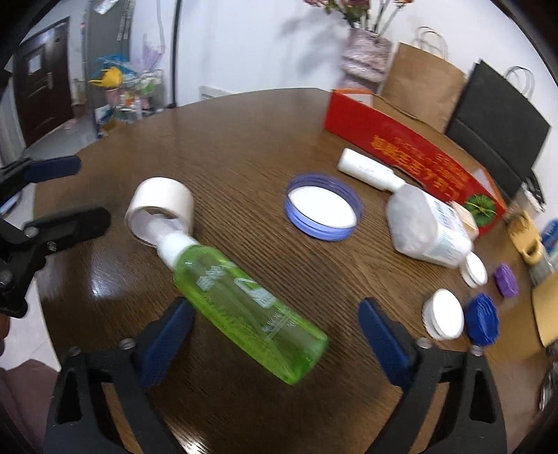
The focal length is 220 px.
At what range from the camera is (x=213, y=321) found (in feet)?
0.306

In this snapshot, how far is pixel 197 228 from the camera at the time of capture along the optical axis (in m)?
0.152

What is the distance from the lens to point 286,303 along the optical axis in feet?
0.419

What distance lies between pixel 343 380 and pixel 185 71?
5.033 ft

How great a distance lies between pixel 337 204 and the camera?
18.9cm

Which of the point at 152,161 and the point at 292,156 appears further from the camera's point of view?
the point at 292,156

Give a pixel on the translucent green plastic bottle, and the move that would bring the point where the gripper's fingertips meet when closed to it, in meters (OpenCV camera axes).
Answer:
(244, 311), offset (-0.015, -0.004, -0.040)

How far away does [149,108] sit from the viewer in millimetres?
1309

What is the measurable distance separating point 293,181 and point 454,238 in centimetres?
15.4

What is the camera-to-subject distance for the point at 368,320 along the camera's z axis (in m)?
0.098

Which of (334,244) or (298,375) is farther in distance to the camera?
(334,244)

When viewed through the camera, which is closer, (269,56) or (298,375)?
(298,375)

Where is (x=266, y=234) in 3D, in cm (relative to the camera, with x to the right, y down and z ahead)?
(-0.7, -0.2, 15.8)

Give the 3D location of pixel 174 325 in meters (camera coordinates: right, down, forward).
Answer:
(-0.046, 0.040, 0.085)

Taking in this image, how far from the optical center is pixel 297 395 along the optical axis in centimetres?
9.3

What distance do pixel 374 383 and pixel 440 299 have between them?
3.24 inches

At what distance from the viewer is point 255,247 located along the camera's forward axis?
0.493 feet

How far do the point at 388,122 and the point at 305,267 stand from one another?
9.51 inches

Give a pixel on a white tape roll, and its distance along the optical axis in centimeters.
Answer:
(160, 206), 10.6 centimeters
